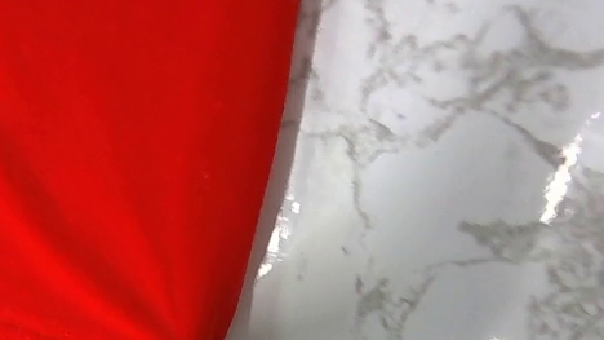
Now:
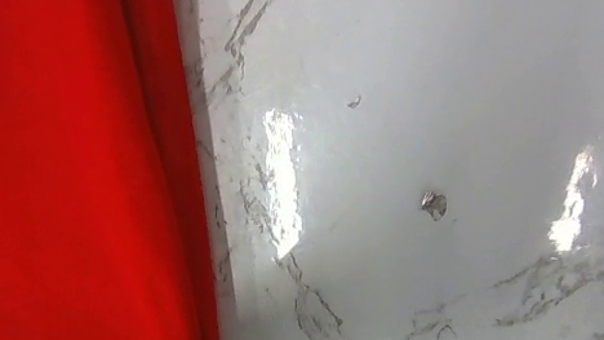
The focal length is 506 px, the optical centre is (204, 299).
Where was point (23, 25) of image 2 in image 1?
out of view
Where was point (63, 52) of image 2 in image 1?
out of view
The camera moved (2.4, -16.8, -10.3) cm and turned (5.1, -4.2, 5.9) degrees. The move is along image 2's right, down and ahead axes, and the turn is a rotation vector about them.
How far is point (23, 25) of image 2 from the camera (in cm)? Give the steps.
Match in image 1: out of view, so can't triangulate
Depth ≈ 12.7 cm
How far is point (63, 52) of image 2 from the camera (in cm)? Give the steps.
Match in image 1: out of view, so can't triangulate
Depth ≈ 12.4 cm
